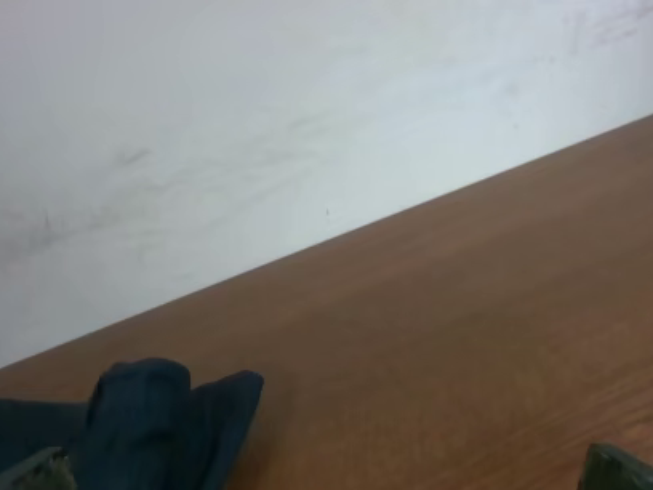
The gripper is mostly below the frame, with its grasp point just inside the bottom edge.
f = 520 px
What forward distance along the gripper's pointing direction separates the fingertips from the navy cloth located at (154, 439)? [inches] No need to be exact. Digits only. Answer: 6
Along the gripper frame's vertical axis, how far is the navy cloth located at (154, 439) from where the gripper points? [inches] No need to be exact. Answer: down by 5
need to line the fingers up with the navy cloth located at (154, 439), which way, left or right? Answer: left
